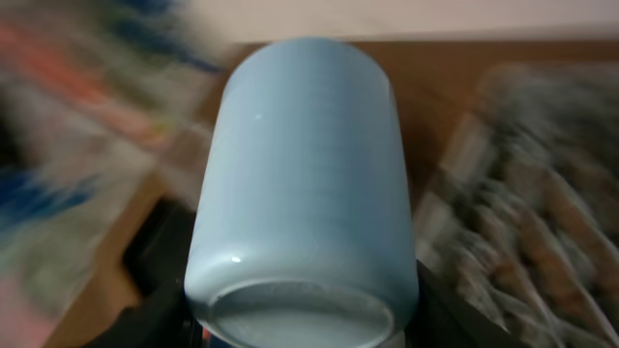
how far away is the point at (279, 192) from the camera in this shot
~0.075 m
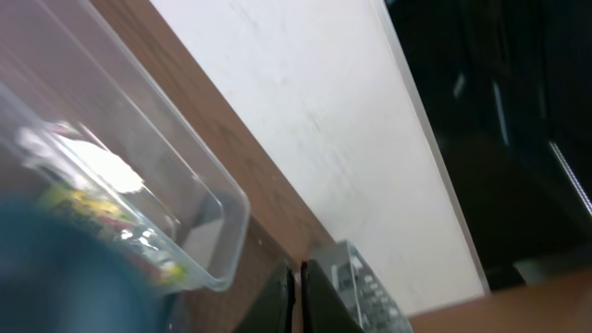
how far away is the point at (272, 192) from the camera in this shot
~0.679 m
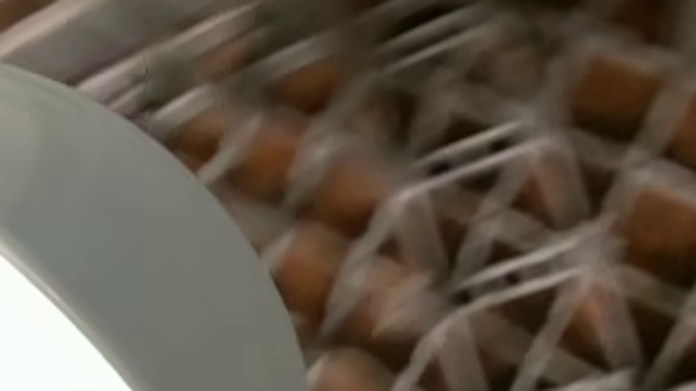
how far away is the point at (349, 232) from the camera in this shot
~0.314 m
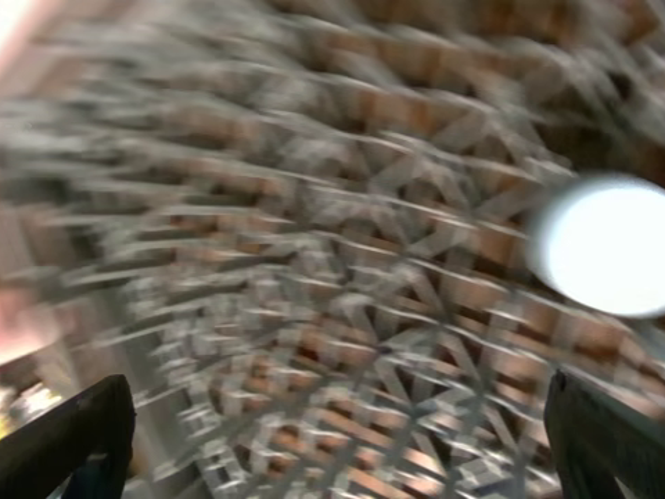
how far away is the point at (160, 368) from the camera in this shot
~0.421 m
